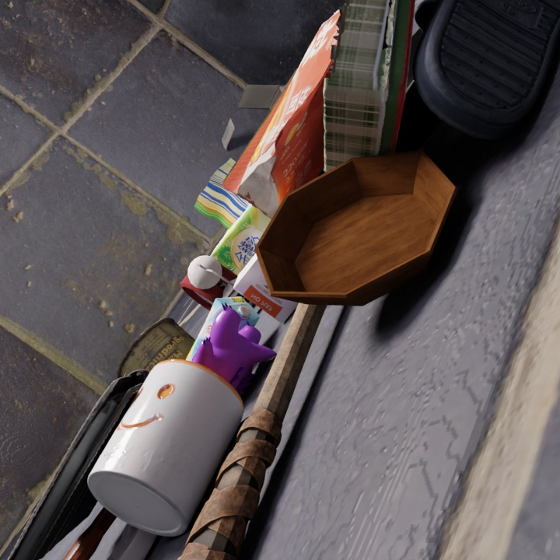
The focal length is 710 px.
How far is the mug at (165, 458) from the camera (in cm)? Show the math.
Opposite edges: (212, 371), (128, 524)
Physical size ≈ 13.2 cm
Size in the image = sqrt((212 - 128)^2 + (524 - 371)^2) = 175 px
Depth = focal length * physical size / size in the image = 710 * 13.2 / 175 = 53.6 cm
